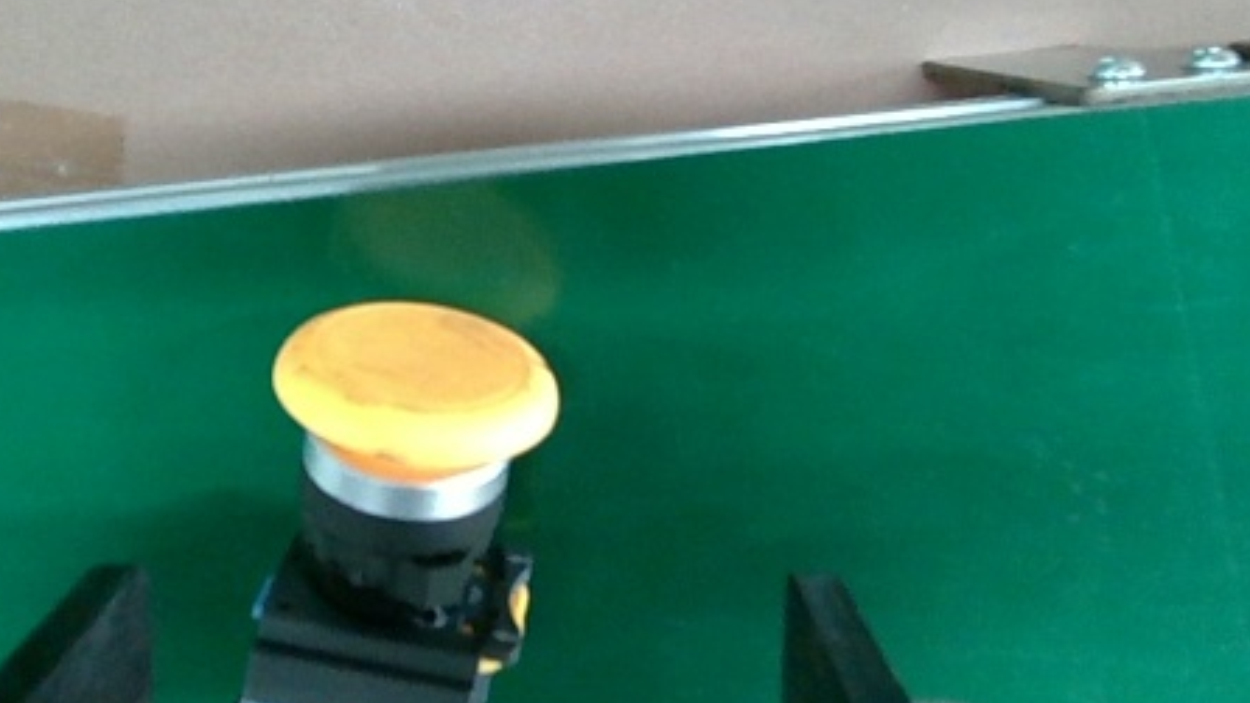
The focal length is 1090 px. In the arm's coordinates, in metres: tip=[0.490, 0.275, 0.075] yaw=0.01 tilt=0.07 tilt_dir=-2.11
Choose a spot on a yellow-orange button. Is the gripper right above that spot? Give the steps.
Yellow-orange button: at (393, 569)
Where the gripper would land: (476, 600)
Gap right in the picture ≈ -0.009 m
Gap up in the picture ≈ 0.014 m
Picture right, in the arm's axes = (cos(yaw), sin(yaw)) = (cos(0.01), sin(0.01)) = (1.000, 0.010)
Picture up, in the arm's axes = (-sin(yaw), cos(yaw)) = (-0.010, 1.000)
Move = gap right * picture right + gap up * picture up = -0.009 * (1.000, 0.010) + 0.014 * (-0.010, 1.000) = (-0.009, 0.014) m
Target = tip + move = (0.490, 0.275) + (-0.009, 0.014) = (0.481, 0.289) m
Distance to move = sqrt((-0.009)^2 + 0.014^2) = 0.017 m
Lined up (within 0.02 m)? 0.017 < 0.02, so yes
